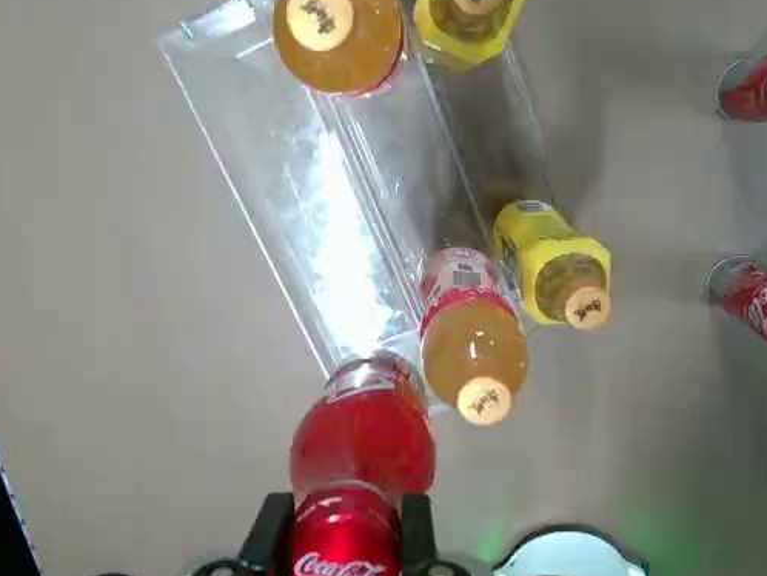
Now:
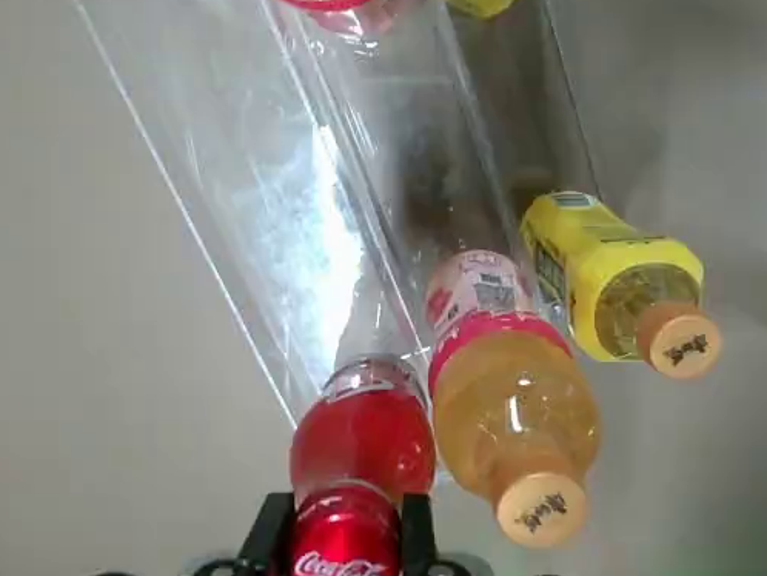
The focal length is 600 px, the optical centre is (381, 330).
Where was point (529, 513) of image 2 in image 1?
[476, 402]
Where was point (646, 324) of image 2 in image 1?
[565, 295]
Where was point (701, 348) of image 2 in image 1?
[597, 308]
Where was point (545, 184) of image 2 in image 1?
[513, 194]
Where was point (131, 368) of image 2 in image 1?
[192, 347]
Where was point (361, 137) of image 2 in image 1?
[370, 166]
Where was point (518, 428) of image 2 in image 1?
[474, 357]
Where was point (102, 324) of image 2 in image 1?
[170, 312]
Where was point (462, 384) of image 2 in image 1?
[441, 333]
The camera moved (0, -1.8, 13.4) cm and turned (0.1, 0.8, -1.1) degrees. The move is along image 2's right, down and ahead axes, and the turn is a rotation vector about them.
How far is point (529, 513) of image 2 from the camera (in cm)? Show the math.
Match in image 1: (476, 402)
Lens distortion: small
Corrected for the turn = (476, 402) rotated by (-0.1, -0.8, 1.1) degrees = (466, 405)
Disparity in y = 405 − 513 = -108 px
Pixels from centre = 405 − 330 = 75 px
Depth = (focal length × move down − pixels from centre × move ahead) ÷ disparity = (600 × (-1.8) − 75 × 13.4) ÷ (-108) = (-1080 − 1005) ÷ (-108) = -2085 ÷ (-108) = 19.3 cm
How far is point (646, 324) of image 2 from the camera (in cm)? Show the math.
Match in image 1: (565, 295)
Lens distortion: small
Corrected for the turn = (565, 295) rotated by (-0.1, -0.8, 1.1) degrees = (556, 300)
Disparity in x = 556 − 646 = -90 px
Pixels from centre = 556 − 381 = 175 px
Depth = (focal length × move right − pixels from centre × move ahead) ÷ disparity = (600 × 0 − 175 × 13.4) ÷ (-90) = (0 − 2345) ÷ (-90) = -2345 ÷ (-90) = 26.1 cm
